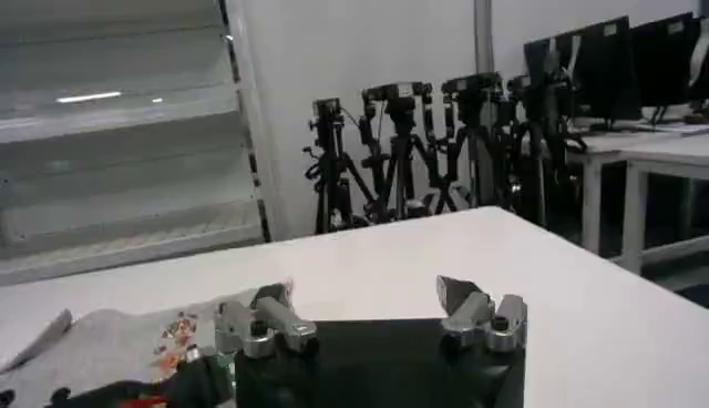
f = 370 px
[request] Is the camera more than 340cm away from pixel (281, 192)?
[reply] No
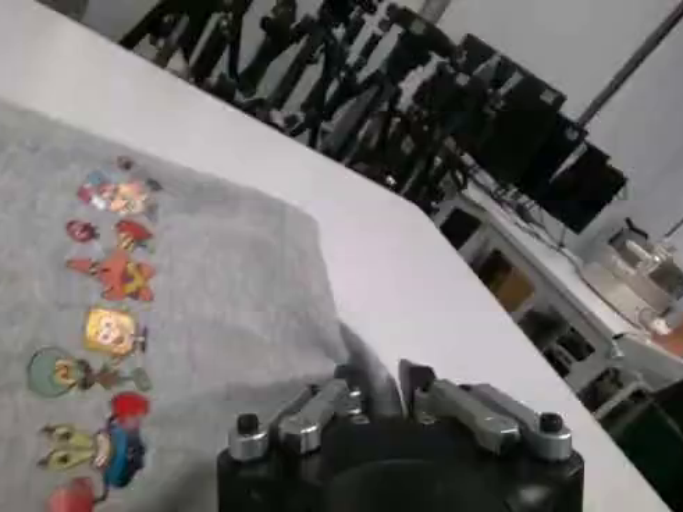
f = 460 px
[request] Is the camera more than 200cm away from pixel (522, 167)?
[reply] No
